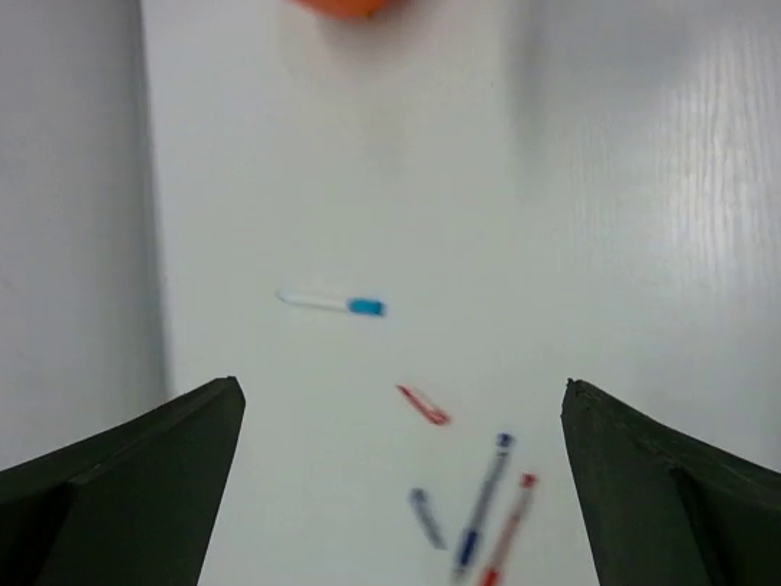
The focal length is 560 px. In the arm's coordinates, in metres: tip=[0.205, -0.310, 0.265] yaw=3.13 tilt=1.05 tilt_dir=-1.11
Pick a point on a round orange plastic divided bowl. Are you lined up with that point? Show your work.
Round orange plastic divided bowl: pixel (351, 3)
Spot straight below the gripper: (662, 351)
Error right in the picture: about -0.213 m
Error up in the picture: about 0.270 m
Picture right, in the arm's axes = (cos(yaw), sin(yaw)) = (cos(3.13), sin(3.13)) = (-1.000, 0.012)
Picture up, in the arm's axes = (-sin(yaw), cos(yaw)) = (-0.012, -1.000)
Move = error right * picture right + error up * picture up = -0.213 * (-1.000, 0.012) + 0.270 * (-0.012, -1.000) = (0.210, -0.273) m
New position = tip + move = (0.205, -0.310) + (0.210, -0.273) = (0.415, -0.583) m
Distance to move = sqrt(0.210^2 + (-0.273)^2) = 0.344 m
Lined up (within 0.02 m)? 0.344 >= 0.02, so no
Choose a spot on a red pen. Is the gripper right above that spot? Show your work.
Red pen: pixel (491, 578)
Spot straight below the gripper: (662, 351)
Error right in the picture: about -0.126 m
Error up in the picture: about -0.175 m
Picture right, in the arm's axes = (cos(yaw), sin(yaw)) = (cos(3.13), sin(3.13)) = (-1.000, 0.012)
Picture up, in the arm's axes = (-sin(yaw), cos(yaw)) = (-0.012, -1.000)
Move = error right * picture right + error up * picture up = -0.126 * (-1.000, 0.012) + (-0.175) * (-0.012, -1.000) = (0.128, 0.173) m
New position = tip + move = (0.205, -0.310) + (0.128, 0.173) = (0.333, -0.137) m
Distance to move = sqrt(0.128^2 + 0.173^2) = 0.215 m
Lined up (within 0.02 m)? 0.215 >= 0.02, so no
